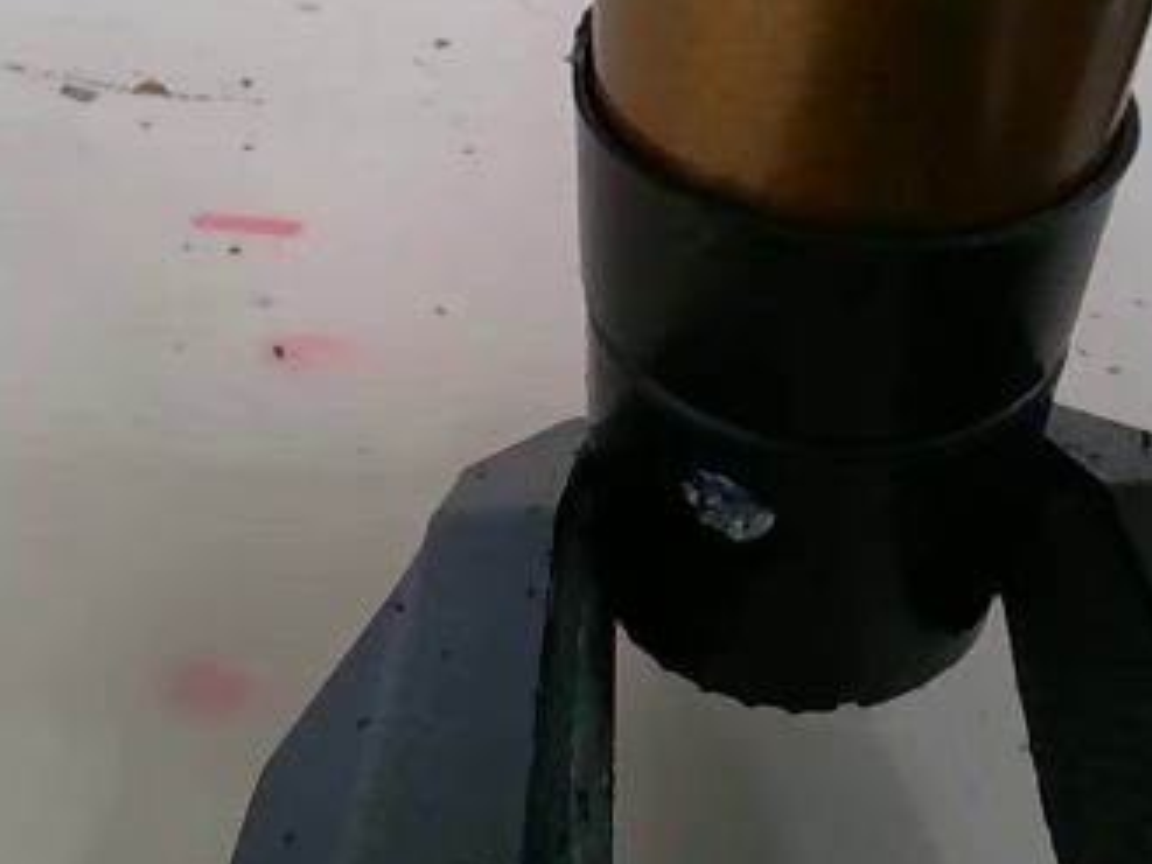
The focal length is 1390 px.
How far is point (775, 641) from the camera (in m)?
0.085
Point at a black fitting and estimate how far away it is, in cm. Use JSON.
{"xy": [817, 397], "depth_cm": 7.1}
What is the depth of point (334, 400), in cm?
12.6
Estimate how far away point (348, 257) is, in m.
0.140
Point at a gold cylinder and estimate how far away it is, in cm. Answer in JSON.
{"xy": [856, 5], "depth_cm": 5.9}
